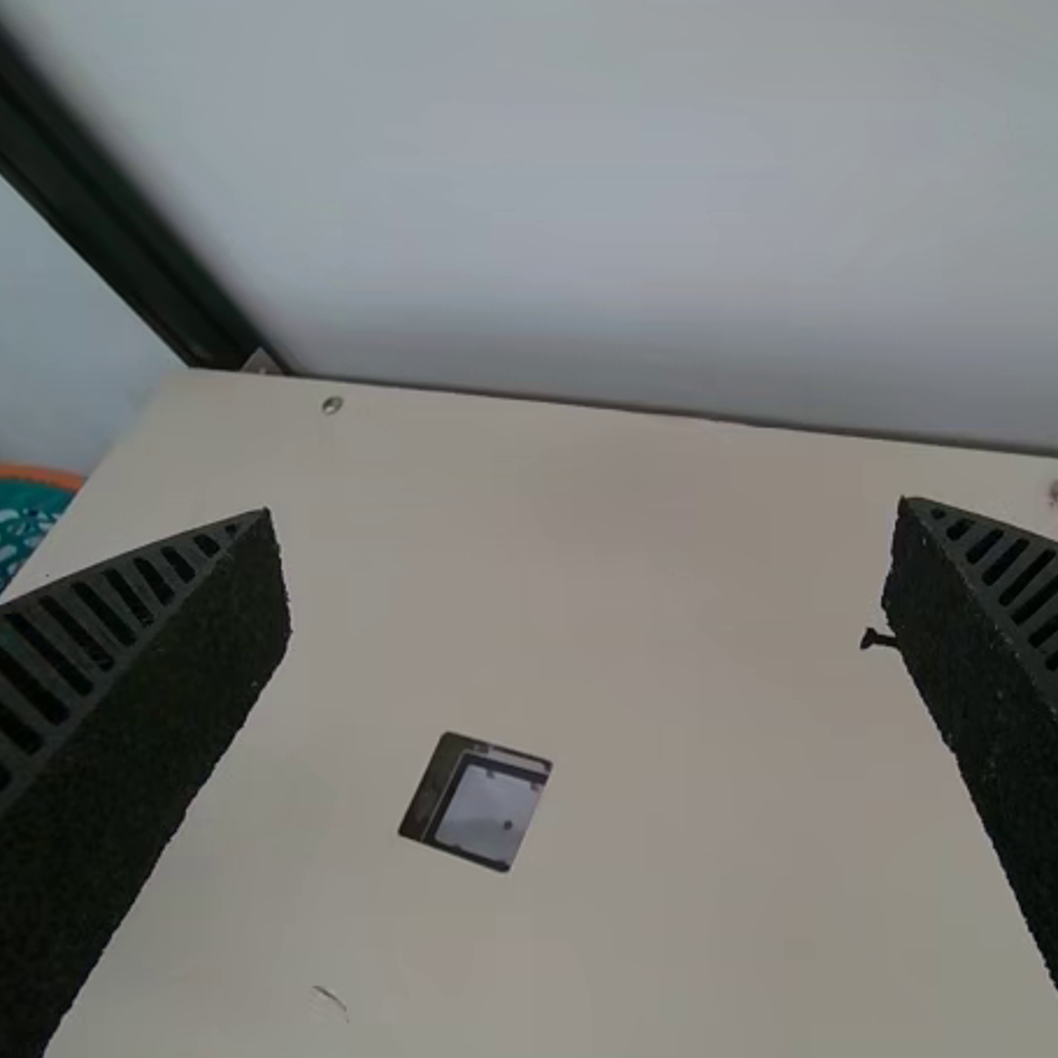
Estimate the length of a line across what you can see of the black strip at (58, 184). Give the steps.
True size: about 5.1 cm
Opposite edges: (35, 205), (100, 149)
Size in the image = sqrt((100 - 35)^2 + (205 - 149)^2) = 86 px
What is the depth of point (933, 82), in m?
0.341
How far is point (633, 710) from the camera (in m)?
0.414
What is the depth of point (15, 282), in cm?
72.8
